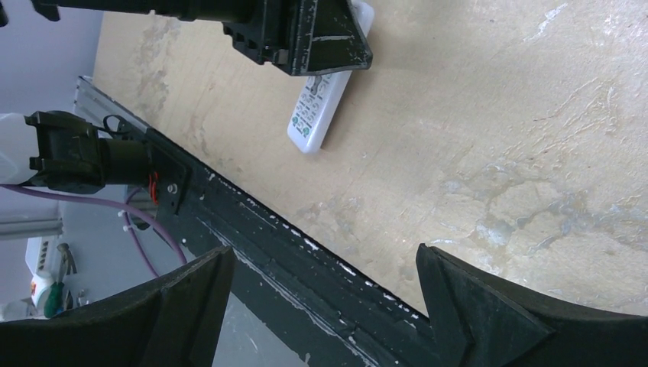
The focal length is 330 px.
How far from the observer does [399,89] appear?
278 millimetres

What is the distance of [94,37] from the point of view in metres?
0.602

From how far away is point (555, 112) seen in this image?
219 millimetres

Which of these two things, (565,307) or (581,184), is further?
(581,184)

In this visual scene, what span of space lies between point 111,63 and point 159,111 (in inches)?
7.02

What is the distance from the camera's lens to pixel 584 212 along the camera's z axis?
0.690 feet

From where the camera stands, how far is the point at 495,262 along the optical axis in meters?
0.240

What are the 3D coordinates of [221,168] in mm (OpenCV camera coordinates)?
(-133, -24, 406)

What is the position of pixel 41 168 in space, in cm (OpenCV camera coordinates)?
(-30.0, -2.0, 34.1)

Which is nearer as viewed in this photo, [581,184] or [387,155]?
[581,184]

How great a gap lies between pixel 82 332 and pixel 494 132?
252 mm

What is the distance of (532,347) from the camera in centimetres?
6.5

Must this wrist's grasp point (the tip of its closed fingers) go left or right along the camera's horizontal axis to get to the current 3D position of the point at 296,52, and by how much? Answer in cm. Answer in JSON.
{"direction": "left", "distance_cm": 1.9}

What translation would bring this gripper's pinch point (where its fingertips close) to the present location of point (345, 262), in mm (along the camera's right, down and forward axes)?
(16, 43, 162)

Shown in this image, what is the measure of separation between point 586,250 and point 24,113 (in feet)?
2.704

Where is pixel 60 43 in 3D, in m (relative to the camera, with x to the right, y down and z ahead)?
(-0.472, -0.254, 0.575)

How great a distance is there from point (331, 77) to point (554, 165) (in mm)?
181

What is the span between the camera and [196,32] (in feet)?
1.405

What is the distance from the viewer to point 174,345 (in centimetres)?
9.0

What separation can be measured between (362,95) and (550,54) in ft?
0.465

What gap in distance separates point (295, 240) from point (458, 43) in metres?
0.229

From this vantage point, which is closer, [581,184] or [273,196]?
[581,184]

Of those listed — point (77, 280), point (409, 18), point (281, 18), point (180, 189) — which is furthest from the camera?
point (77, 280)

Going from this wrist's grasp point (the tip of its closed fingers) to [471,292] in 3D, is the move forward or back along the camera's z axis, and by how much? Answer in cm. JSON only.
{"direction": "back", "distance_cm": 5.6}

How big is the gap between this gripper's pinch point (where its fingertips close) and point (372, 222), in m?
0.151

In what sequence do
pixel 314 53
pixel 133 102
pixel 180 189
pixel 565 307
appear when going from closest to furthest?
pixel 565 307 < pixel 314 53 < pixel 180 189 < pixel 133 102

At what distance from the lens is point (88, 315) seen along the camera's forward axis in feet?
0.221
